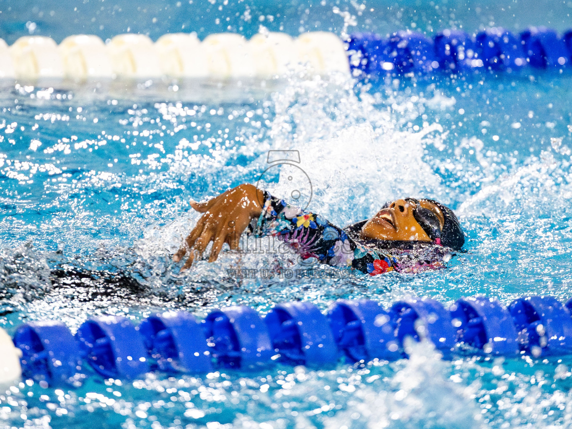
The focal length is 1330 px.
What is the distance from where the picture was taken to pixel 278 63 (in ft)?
32.7

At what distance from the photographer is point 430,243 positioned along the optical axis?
5.10m

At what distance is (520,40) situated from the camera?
36.3 feet

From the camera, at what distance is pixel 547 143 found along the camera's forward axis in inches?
337

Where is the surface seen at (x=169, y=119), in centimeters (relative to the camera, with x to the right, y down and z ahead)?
(-73, -60, 839)

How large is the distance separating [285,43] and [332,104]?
1.70 m

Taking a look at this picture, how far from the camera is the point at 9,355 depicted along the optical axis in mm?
3460

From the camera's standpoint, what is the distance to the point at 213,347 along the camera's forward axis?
3847 millimetres

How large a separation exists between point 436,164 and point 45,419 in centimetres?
490

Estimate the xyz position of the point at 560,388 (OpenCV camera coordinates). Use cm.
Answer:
(79, 50, 380)

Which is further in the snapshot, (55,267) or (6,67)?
(6,67)

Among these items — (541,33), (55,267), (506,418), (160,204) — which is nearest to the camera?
(506,418)

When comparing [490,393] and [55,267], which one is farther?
[55,267]

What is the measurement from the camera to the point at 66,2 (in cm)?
1320

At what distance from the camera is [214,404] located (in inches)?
134

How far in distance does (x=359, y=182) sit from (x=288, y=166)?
0.56 metres

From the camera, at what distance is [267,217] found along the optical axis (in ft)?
14.0

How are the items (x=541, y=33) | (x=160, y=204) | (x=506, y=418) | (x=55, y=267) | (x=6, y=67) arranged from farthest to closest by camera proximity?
(x=541, y=33)
(x=6, y=67)
(x=160, y=204)
(x=55, y=267)
(x=506, y=418)

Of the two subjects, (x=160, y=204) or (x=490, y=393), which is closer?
(x=490, y=393)

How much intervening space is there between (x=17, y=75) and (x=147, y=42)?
1.21m

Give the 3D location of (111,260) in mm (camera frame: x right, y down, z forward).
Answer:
(-616, 162, 4694)

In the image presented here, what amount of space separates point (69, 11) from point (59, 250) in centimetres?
847

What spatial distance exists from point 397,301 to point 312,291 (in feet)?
1.91
